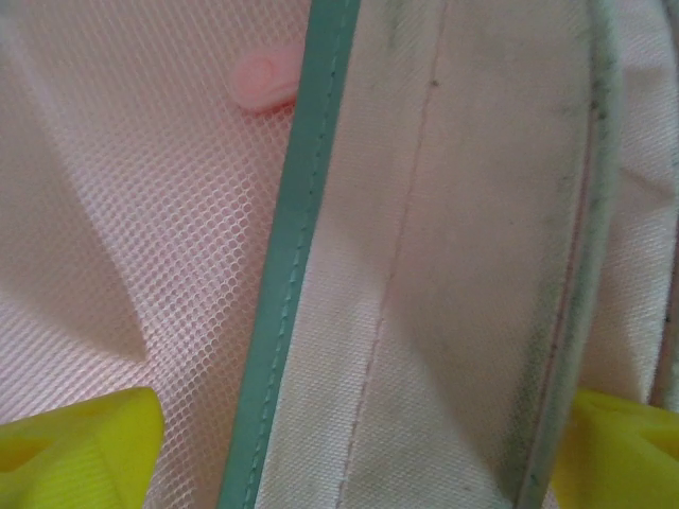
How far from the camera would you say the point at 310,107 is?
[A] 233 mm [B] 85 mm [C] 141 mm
B
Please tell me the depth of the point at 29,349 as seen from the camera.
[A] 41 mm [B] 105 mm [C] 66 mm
B
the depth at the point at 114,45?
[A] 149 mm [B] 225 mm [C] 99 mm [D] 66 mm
C
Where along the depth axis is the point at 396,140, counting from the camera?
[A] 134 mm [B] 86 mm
B
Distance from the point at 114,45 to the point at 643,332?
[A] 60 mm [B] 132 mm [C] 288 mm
B
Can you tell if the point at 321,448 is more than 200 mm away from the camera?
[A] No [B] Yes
A
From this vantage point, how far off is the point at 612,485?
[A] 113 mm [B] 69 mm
B
